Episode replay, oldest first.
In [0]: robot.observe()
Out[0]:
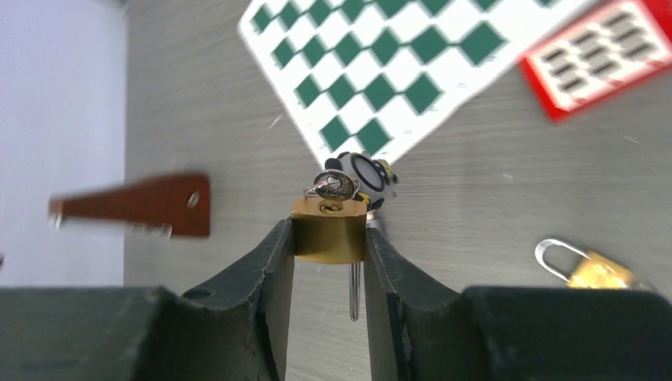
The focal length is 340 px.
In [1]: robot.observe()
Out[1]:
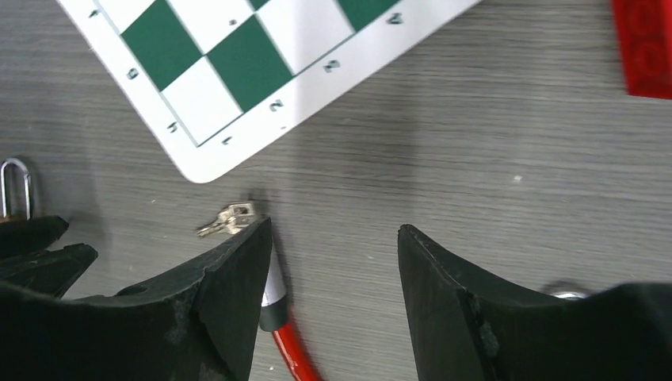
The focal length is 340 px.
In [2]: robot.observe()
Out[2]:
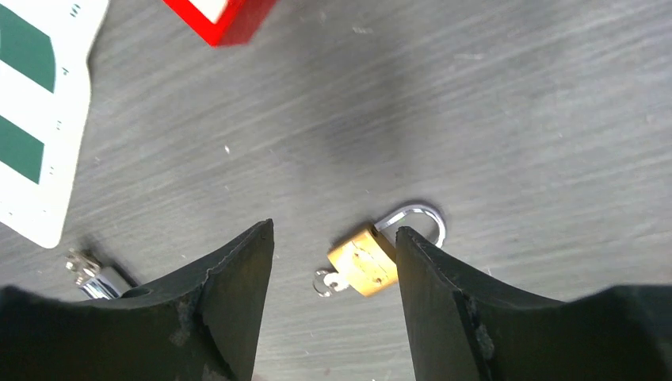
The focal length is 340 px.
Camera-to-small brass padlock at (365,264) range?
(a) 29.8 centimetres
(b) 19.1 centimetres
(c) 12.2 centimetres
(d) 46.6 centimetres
b
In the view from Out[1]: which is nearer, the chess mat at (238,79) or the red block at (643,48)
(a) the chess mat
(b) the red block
b
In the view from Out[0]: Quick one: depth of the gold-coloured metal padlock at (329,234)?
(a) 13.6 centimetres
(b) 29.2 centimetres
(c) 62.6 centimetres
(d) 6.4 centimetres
a
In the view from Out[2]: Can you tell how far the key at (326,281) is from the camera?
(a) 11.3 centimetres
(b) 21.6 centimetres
b
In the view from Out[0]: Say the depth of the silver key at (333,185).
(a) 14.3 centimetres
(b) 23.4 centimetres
a
